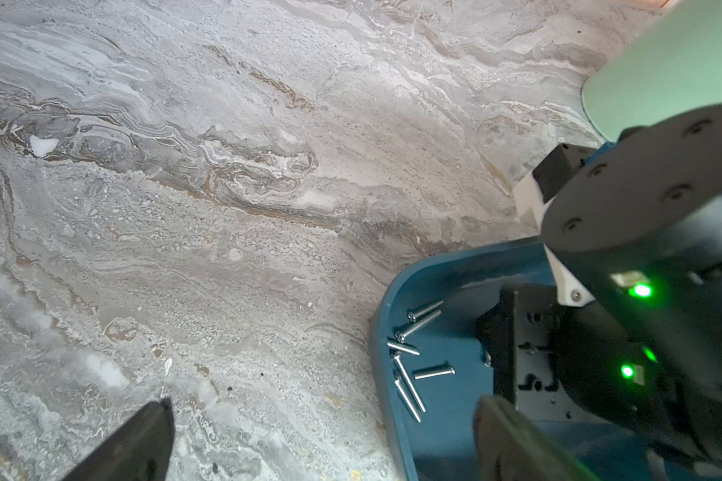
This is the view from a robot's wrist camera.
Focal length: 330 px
1. how far the pale green cup at pixel (x=707, y=45) from gripper fingers
Answer in cm.
41.0 cm
